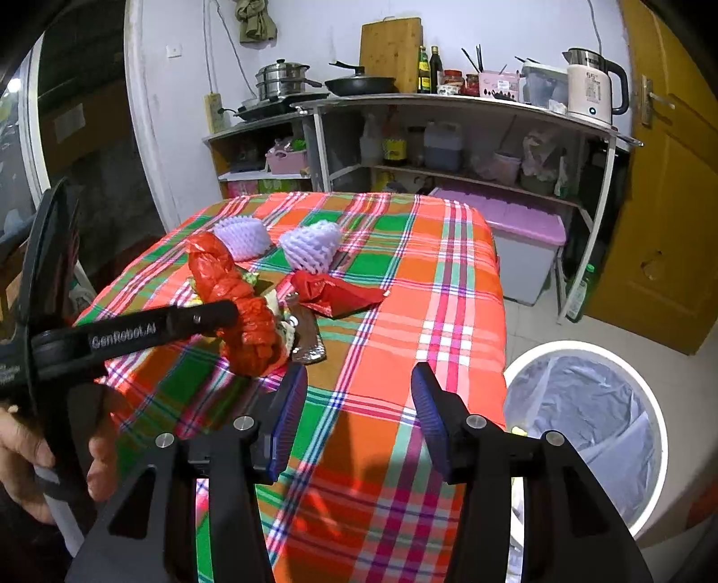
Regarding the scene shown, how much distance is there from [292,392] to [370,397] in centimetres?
10.0

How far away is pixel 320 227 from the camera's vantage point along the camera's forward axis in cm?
27.9

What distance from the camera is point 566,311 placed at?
0.810 m

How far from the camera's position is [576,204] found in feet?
2.505

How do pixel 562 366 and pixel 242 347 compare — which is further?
pixel 562 366

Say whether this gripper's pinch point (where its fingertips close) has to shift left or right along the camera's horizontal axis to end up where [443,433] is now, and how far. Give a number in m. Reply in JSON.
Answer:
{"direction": "right", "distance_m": 0.025}

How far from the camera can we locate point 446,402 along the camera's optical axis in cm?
8.8

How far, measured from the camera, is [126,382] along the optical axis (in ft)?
0.634

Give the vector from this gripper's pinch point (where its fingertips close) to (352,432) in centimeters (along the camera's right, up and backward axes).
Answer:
(-0.4, -4.8, -3.4)

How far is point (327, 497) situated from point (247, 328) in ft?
0.418

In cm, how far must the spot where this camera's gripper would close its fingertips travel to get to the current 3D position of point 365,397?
6.2

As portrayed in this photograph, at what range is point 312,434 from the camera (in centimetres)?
16.4

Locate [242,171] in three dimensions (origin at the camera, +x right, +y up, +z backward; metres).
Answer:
(-0.620, 0.695, -1.276)

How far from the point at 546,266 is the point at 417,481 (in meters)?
0.931

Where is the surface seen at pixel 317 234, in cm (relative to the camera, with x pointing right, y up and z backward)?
(-4.0, 6.8, -27.3)

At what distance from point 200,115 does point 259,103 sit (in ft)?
1.206

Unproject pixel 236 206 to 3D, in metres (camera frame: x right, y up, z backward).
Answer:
(-0.259, 0.202, -0.526)

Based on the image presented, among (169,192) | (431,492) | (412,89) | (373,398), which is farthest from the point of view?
(169,192)

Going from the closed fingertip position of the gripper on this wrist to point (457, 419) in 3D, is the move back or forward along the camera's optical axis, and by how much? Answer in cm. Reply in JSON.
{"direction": "back", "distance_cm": 5.0}

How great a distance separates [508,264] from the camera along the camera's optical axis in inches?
34.52

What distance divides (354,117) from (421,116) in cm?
30.6

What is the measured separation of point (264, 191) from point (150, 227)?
4.859ft

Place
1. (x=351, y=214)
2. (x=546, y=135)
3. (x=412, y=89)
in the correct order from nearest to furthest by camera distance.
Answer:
(x=351, y=214), (x=546, y=135), (x=412, y=89)

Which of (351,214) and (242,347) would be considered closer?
(242,347)

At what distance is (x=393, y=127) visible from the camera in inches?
40.00

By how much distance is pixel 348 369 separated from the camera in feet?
0.665
